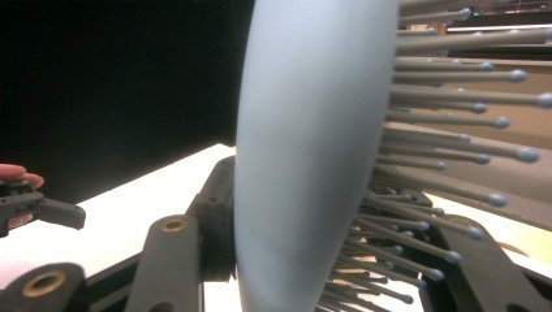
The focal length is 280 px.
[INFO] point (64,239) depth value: 39 cm.
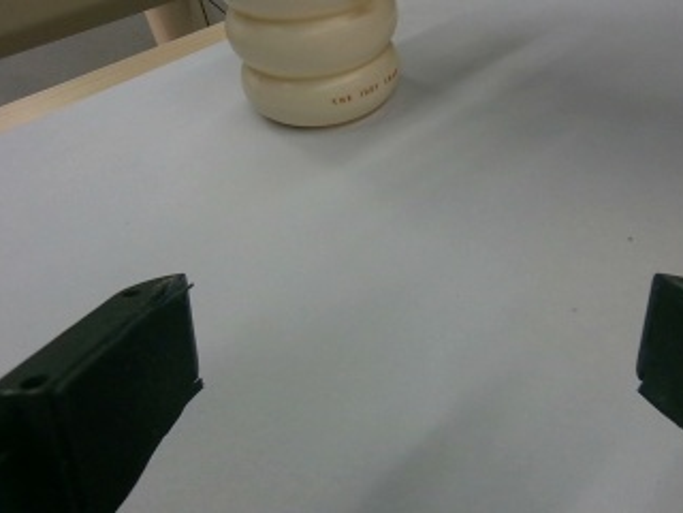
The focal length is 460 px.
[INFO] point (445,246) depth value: 22 cm.
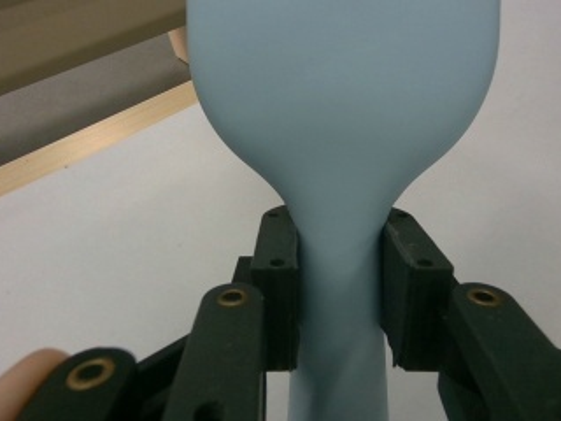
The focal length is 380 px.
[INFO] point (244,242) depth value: 26 cm.
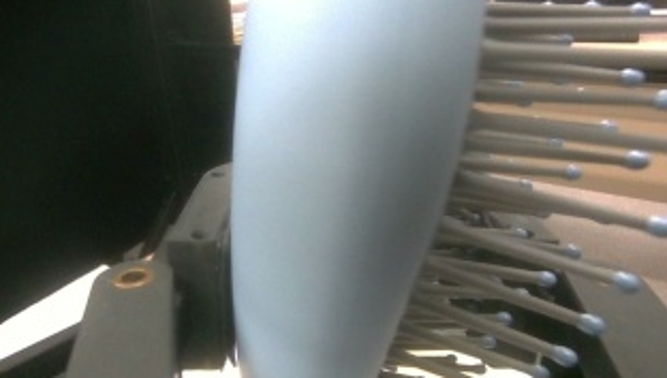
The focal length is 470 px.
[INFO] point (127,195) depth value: 144 cm.
